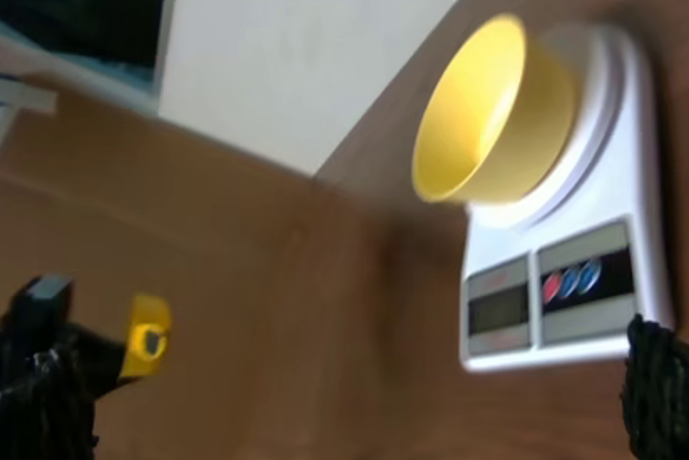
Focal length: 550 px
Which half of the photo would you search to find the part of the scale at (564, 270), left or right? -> right
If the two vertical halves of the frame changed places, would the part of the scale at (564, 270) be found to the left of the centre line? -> yes
